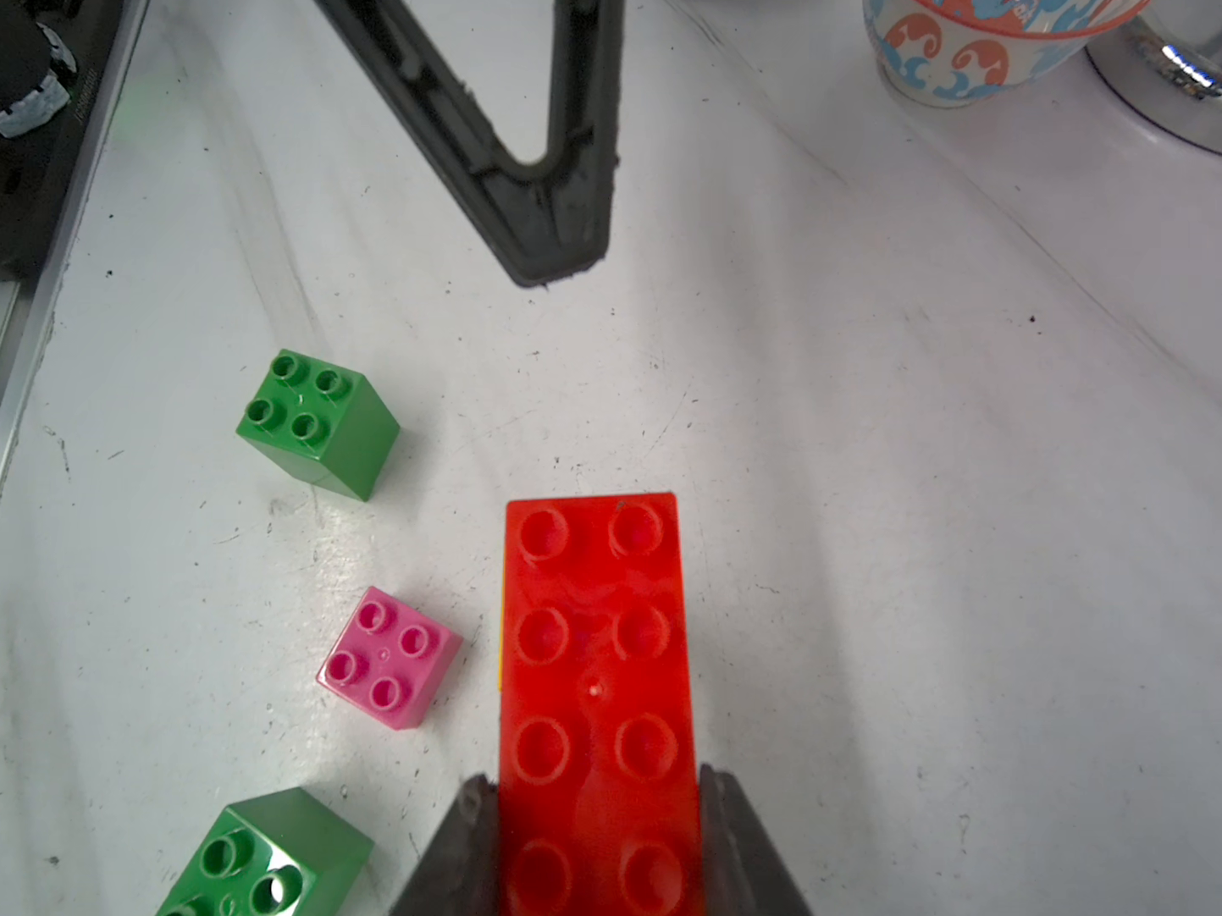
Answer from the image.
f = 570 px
* **the small pink studded plastic cube at [390, 659] breadth:** 34 millimetres.
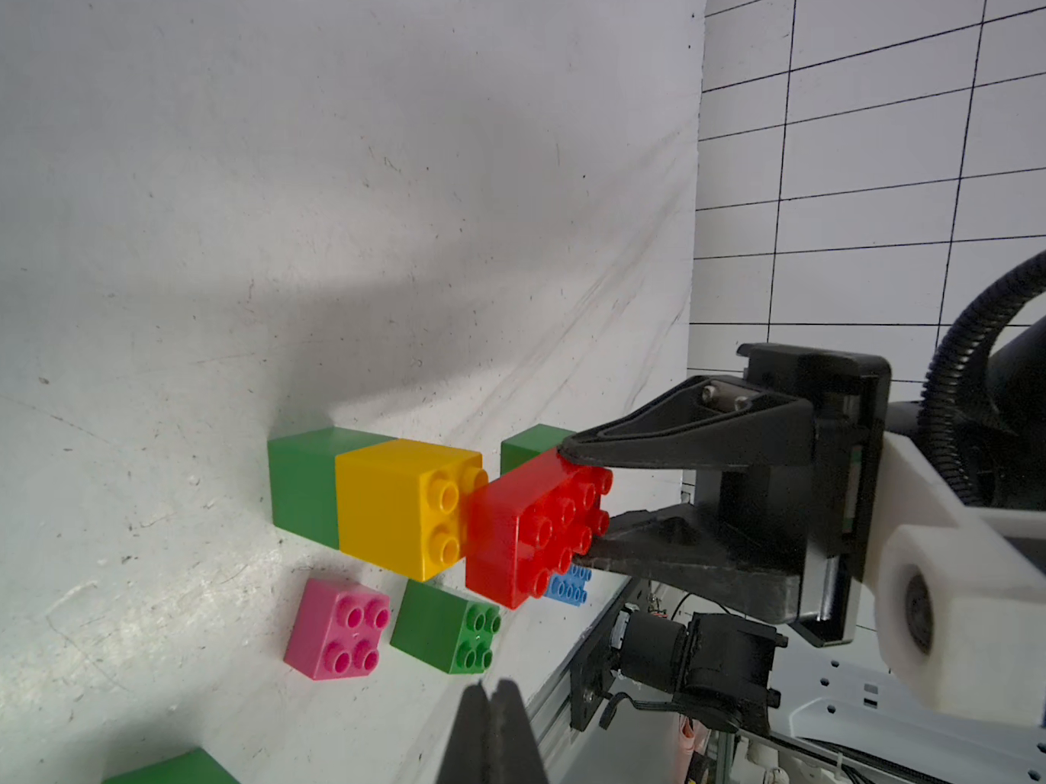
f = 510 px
* **the pink cube at [340, 622] breadth:** 37 millimetres.
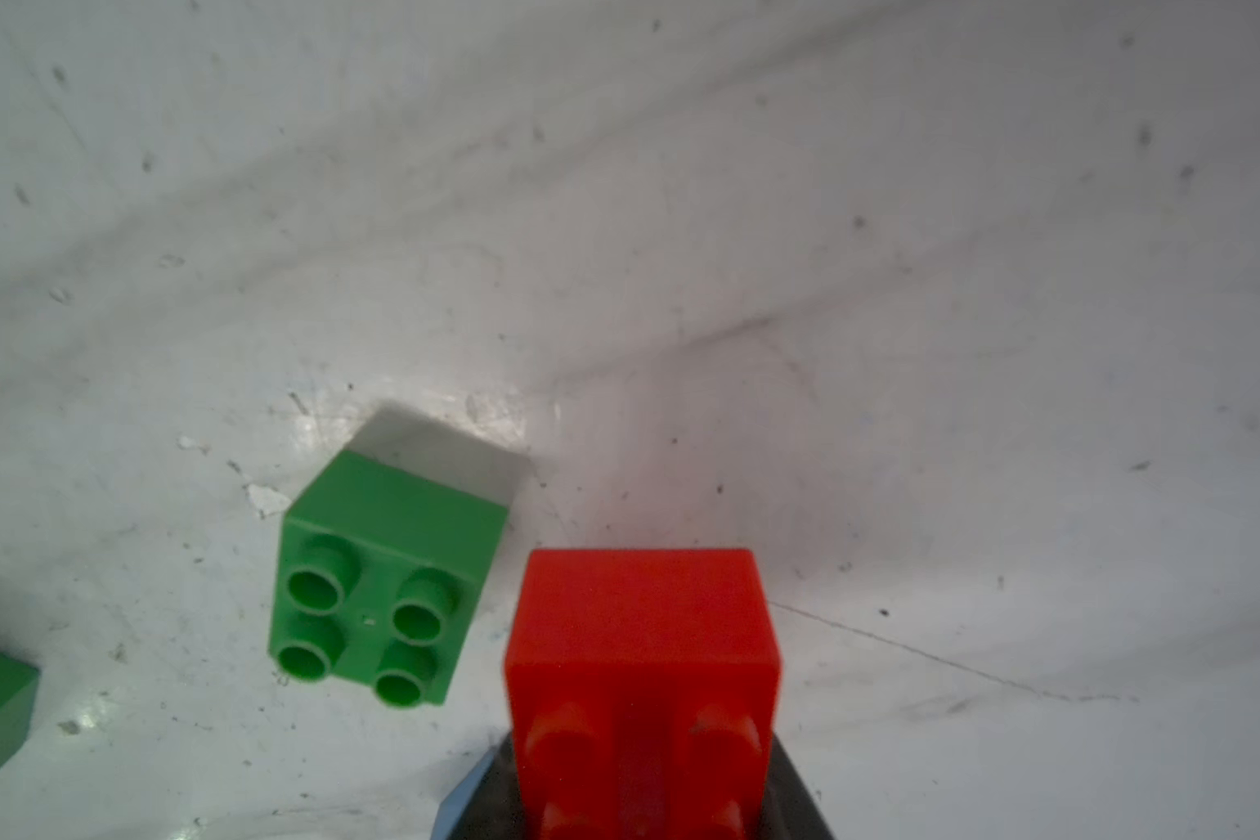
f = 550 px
* **the green base cube at [388, 541] breadth:** 31 millimetres.
